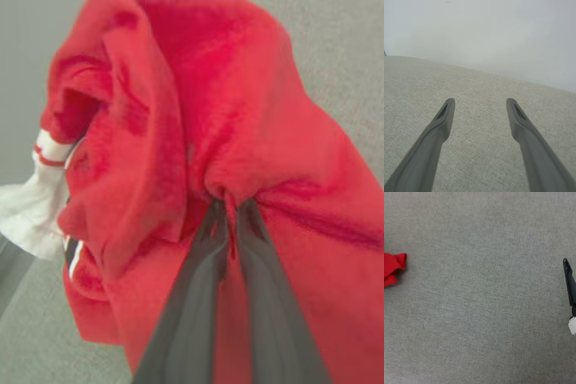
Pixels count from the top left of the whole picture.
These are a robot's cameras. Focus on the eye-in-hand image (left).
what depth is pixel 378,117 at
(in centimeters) 16.5
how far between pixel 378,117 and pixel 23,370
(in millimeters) 298
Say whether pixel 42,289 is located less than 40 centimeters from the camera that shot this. yes
